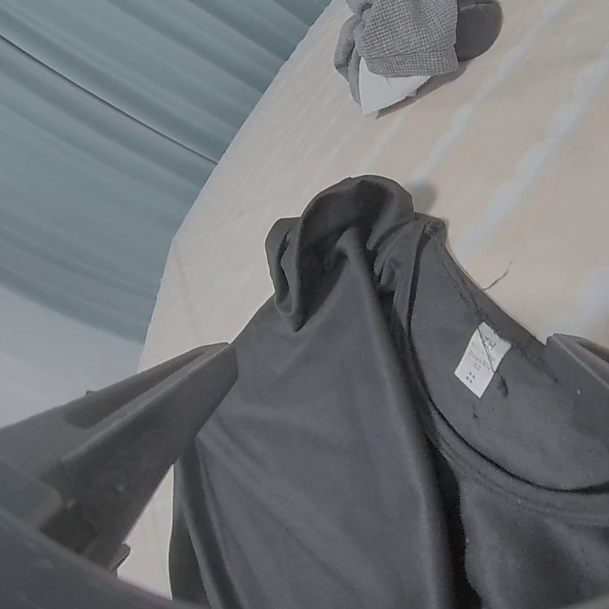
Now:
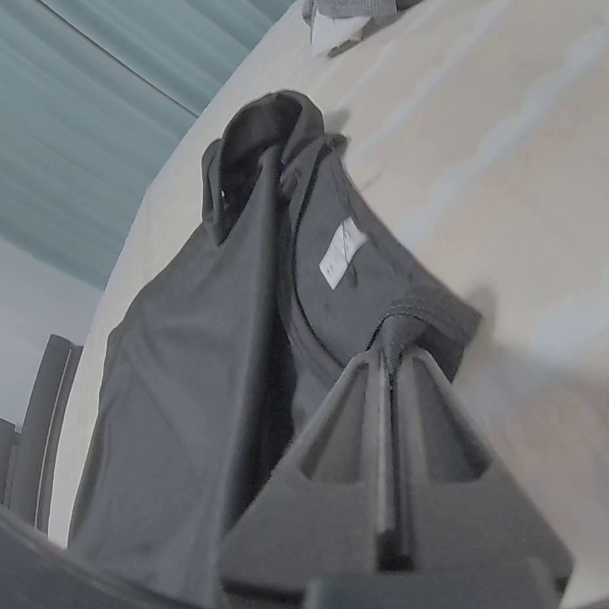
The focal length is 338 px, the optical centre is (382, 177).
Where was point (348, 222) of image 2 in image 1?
[484, 327]
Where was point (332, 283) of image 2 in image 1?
[477, 391]
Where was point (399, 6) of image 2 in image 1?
[460, 60]
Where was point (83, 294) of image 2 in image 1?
[112, 346]
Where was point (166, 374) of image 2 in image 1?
[264, 475]
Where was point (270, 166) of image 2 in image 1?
[357, 254]
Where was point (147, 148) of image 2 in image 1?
[165, 197]
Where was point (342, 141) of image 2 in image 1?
[441, 226]
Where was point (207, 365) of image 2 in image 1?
[324, 473]
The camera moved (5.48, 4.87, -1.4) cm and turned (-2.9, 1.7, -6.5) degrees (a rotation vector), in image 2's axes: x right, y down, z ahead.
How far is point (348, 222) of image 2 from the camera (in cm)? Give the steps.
In image 1: (484, 327)
Lens distortion: too large to triangulate
Depth by eye: about 17.7 cm
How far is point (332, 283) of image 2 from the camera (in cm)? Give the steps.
In image 1: (477, 391)
Lens distortion: too large to triangulate
Depth by eye: about 16.2 cm
